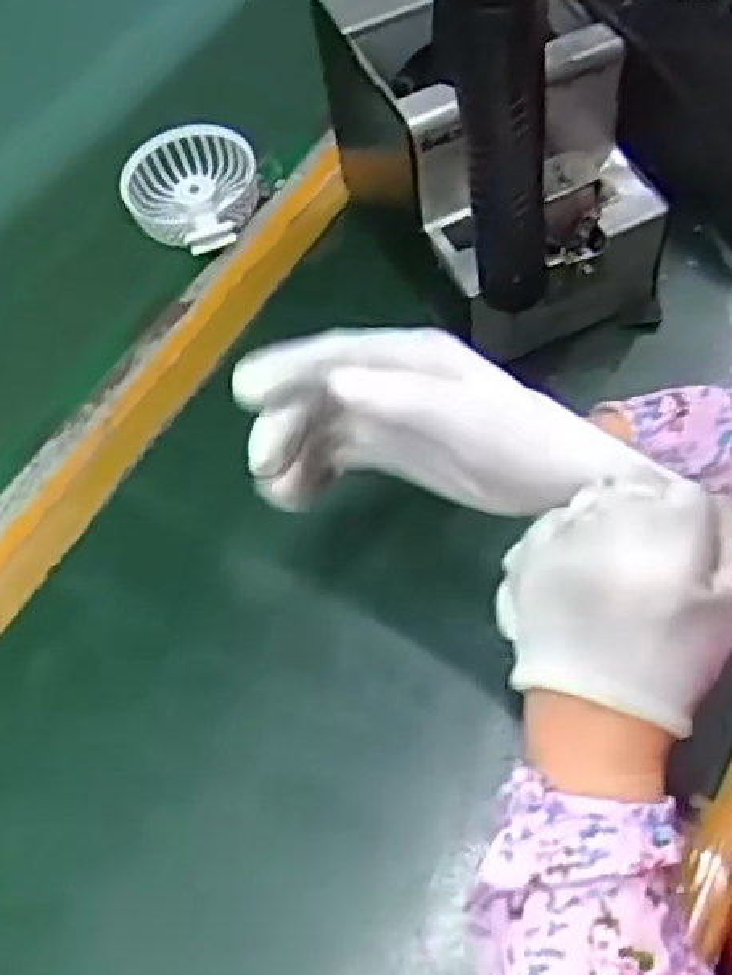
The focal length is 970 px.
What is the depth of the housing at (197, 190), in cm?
65.3
